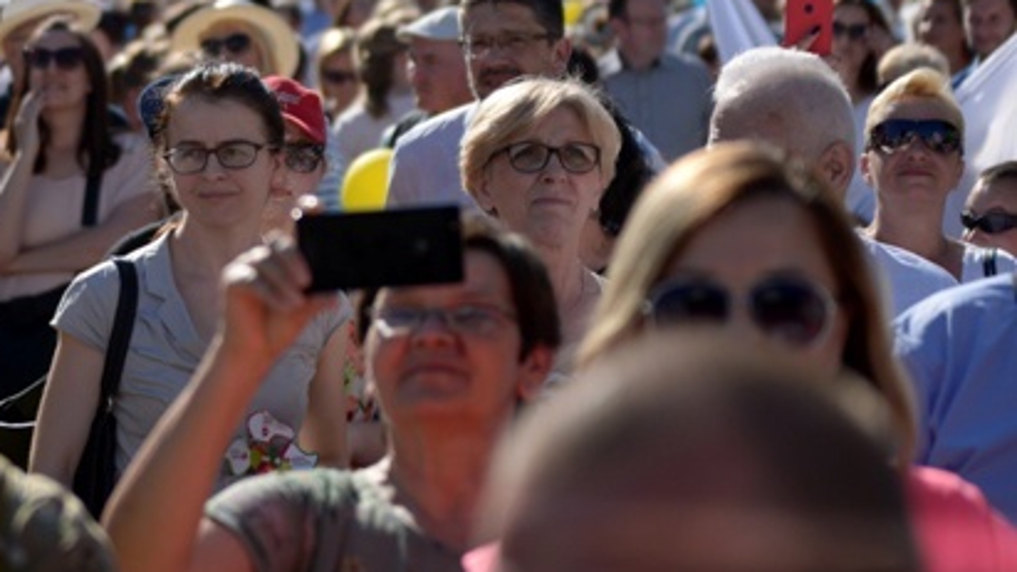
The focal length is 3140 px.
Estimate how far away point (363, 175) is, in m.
9.523
